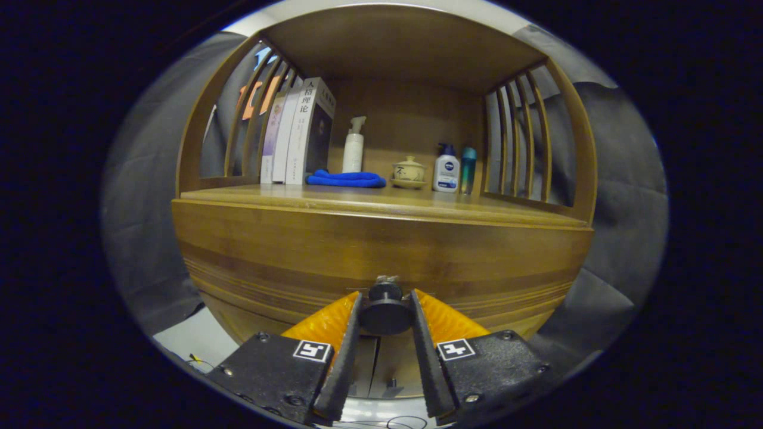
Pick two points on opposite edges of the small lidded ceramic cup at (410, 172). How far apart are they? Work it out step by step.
Actual span ≈ 8.5 cm
Edge pixels: (392, 172), (425, 172)
Apparent span = 425 − 392 = 33 px
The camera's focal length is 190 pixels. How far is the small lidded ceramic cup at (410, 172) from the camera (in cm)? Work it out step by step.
Distance = focal length × actual span ÷ apparent span = 190 × 8.5 ÷ 33 = 48.9 cm
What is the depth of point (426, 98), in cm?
46.8
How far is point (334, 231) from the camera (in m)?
0.138
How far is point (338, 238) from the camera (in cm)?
14.0
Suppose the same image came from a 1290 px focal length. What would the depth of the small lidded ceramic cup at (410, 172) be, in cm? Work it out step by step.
Distance = focal length × actual span ÷ apparent span = 1290 × 8.5 ÷ 33 = 332.3 cm
